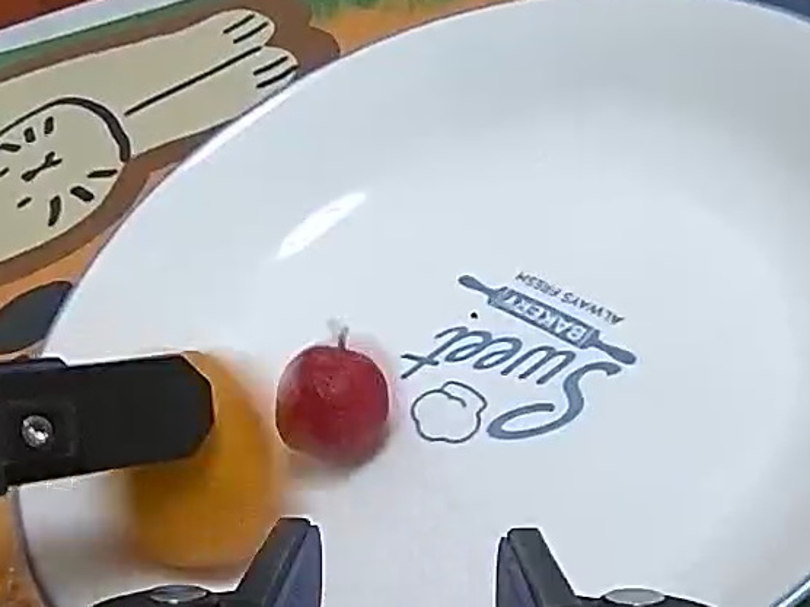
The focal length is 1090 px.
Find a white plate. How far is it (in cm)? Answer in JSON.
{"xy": [660, 249], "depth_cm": 24.7}
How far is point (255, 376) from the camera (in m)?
0.262
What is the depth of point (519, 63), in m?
0.283
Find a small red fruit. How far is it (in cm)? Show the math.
Pixel: (328, 393)
Opposite edges: (332, 342), (332, 462)
Span in the image = 462 - 342 = 120 px
Physical span: about 2.6 cm
Depth = focal length * physical span / span in the image = 1090 * 2.6 / 120 = 23.6 cm
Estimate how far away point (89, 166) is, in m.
0.405
